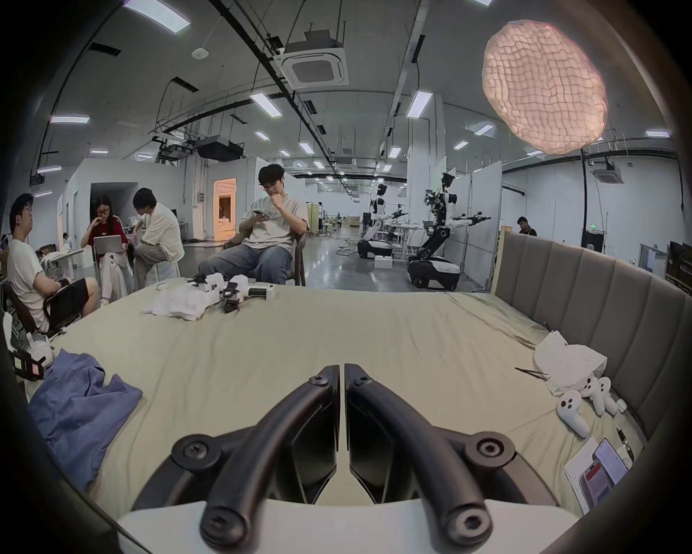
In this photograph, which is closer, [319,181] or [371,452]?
[371,452]

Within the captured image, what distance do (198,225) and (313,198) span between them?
14.874 feet

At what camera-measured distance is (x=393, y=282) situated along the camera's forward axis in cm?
277.0

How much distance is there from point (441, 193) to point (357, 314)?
2.25m

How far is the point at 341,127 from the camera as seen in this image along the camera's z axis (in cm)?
624.5

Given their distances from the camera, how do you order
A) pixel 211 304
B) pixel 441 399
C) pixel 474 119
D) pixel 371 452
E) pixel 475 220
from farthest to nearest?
1. pixel 474 119
2. pixel 475 220
3. pixel 211 304
4. pixel 441 399
5. pixel 371 452

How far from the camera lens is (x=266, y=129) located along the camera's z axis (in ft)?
19.01

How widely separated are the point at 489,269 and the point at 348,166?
6.78m

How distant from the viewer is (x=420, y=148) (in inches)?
199.11

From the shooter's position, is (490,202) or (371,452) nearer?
(371,452)

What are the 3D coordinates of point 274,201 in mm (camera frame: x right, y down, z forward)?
(-554, -583, 1446)

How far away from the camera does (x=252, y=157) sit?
6033 mm

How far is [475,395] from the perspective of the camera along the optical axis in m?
0.34

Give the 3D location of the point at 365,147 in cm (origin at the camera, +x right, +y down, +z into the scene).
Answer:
(76.4, -521.6, 713.3)

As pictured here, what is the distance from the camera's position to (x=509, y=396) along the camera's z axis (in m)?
0.32

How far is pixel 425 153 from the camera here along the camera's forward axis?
5.06m

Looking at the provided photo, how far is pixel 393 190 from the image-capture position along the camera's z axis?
698.3cm

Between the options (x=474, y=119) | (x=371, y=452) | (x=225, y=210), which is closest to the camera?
(x=371, y=452)

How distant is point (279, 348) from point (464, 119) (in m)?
7.98

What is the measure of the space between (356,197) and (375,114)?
10.233 ft

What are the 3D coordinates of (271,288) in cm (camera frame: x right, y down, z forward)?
(-31.7, 4.7, 83.7)

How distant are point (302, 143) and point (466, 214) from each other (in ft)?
20.14

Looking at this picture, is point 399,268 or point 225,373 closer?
point 225,373
